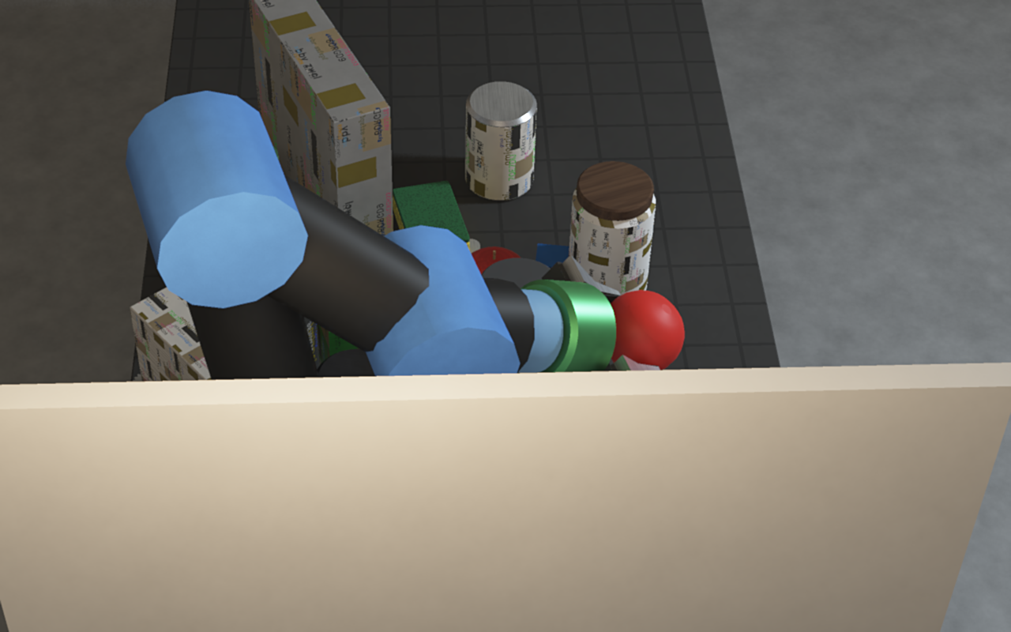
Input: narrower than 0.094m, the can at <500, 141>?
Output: yes
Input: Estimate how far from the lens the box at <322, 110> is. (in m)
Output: 1.7
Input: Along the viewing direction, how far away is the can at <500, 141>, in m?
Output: 1.9
